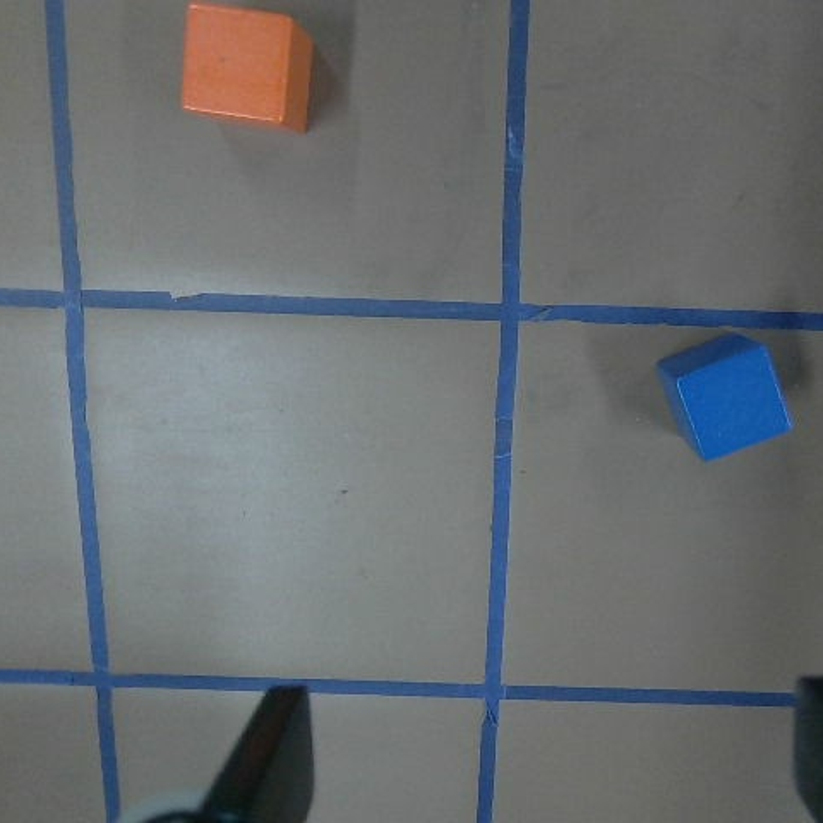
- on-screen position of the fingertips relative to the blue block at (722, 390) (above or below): Below.
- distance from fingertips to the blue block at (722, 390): 0.279 m.
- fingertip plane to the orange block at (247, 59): 0.236 m.
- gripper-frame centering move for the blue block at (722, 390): 0.107 m to the right / 0.041 m up.
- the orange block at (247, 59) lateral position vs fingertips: 0.126 m to the left.
